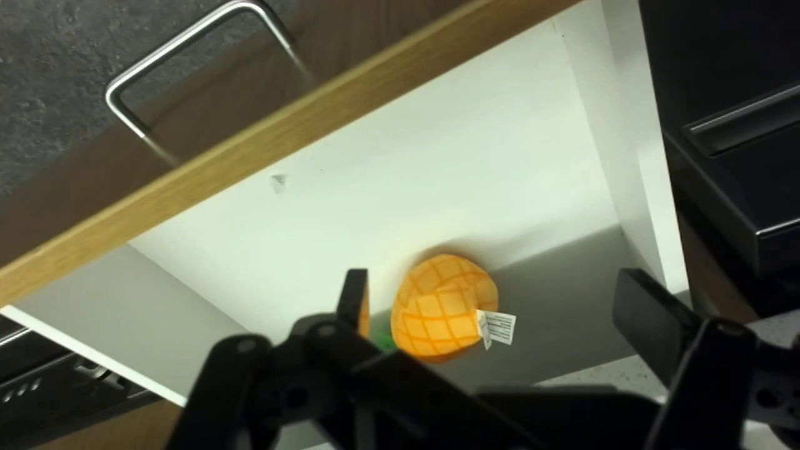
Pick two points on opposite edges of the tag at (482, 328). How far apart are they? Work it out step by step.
Real span ≈ 3.0 cm
Endpoints: (479, 310), (487, 348)
Span in the image = √((487 - 479)² + (348 - 310)²) = 39 px
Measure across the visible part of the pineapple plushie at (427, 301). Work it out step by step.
Real span ≈ 7.2 cm
Endpoints: (400, 286), (477, 328)
Span in the image = √((477 - 400)² + (328 - 286)²) = 88 px
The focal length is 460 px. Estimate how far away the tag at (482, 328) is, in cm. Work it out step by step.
Distance = focal length · real span / span in the image = 460 · 3.0 / 39 = 35.4 cm
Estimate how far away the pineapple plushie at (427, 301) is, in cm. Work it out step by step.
Distance = focal length · real span / span in the image = 460 · 7.2 / 88 = 37.6 cm
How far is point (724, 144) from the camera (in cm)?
32.5
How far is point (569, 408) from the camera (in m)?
0.091
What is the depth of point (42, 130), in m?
1.057
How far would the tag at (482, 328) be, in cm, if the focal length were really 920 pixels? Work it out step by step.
Distance = focal length · real span / span in the image = 920 · 3.0 / 39 = 70.8 cm
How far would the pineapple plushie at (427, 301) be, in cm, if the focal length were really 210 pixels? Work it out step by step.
Distance = focal length · real span / span in the image = 210 · 7.2 / 88 = 17.2 cm
